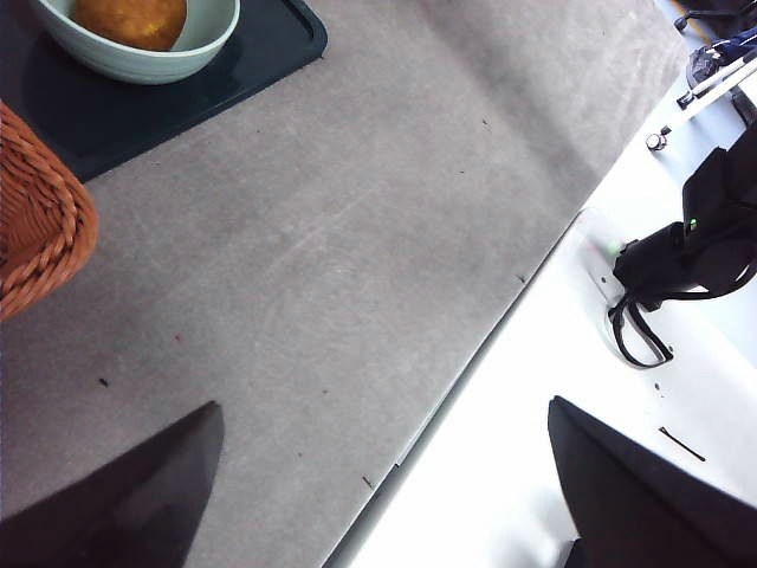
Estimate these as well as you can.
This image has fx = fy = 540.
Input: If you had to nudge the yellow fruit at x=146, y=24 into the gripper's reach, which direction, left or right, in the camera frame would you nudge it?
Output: Right.
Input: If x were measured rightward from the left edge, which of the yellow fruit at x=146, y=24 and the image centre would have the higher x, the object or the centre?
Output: The centre.
